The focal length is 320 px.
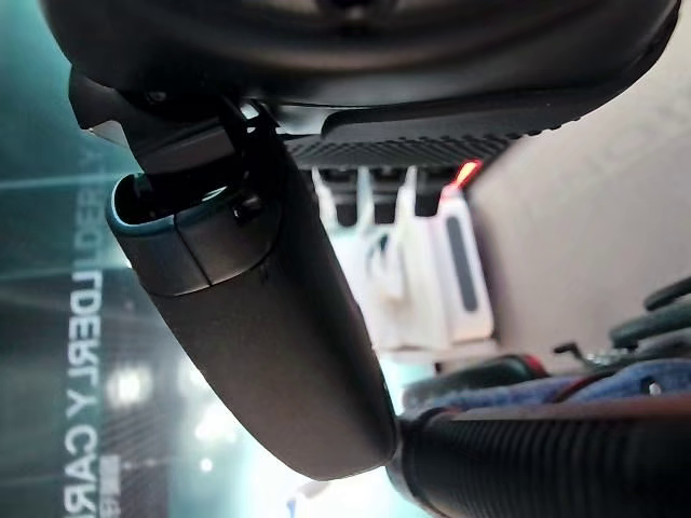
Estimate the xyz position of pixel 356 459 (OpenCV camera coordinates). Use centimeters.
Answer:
(0.3, 4.5, 7.8)

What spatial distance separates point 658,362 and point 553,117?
255 mm

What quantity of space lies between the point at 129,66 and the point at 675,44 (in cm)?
86.2

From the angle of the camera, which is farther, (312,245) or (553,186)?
(553,186)

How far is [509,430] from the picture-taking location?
0.091 metres

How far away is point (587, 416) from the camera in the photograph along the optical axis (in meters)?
0.075

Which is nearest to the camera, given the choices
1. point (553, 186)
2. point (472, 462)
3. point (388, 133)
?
point (388, 133)

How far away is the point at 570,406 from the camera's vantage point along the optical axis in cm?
8.4

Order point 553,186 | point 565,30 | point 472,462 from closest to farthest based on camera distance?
point 565,30 < point 472,462 < point 553,186

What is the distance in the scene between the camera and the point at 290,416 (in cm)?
7.0

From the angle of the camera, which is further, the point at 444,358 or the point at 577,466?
the point at 444,358

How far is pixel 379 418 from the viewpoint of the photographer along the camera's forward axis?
0.250 ft

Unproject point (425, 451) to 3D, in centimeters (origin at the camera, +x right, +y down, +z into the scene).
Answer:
(3.1, 6.7, 12.1)

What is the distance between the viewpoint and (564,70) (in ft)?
0.156

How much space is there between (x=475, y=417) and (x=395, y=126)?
0.097 meters

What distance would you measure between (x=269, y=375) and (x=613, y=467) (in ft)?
0.229

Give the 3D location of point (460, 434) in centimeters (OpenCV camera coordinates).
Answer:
(3.9, 5.5, 10.9)

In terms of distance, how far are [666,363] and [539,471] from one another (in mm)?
216

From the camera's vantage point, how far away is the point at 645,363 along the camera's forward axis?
8.71 inches

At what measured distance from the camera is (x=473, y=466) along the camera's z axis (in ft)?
0.317

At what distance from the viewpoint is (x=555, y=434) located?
0.255 ft

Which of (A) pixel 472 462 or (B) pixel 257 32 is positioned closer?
(B) pixel 257 32
